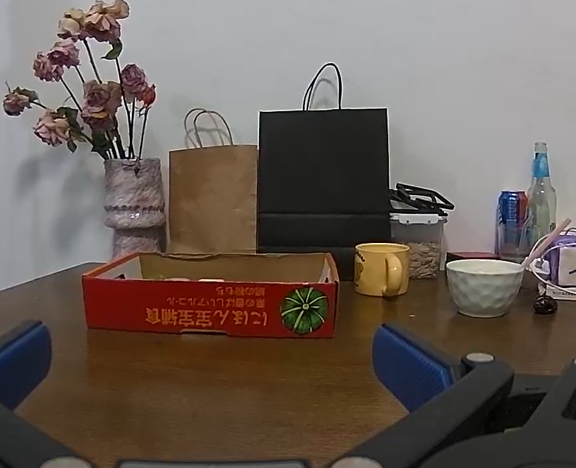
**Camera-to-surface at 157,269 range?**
834 millimetres

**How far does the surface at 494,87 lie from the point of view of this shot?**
979 millimetres

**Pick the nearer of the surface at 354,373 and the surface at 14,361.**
the surface at 14,361

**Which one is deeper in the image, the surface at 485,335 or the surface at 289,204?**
the surface at 289,204

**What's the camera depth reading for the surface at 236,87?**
1058 millimetres

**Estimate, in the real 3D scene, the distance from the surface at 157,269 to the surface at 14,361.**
755 millimetres

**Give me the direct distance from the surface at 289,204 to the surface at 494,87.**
518 millimetres

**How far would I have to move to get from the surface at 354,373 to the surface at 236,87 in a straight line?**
752 millimetres

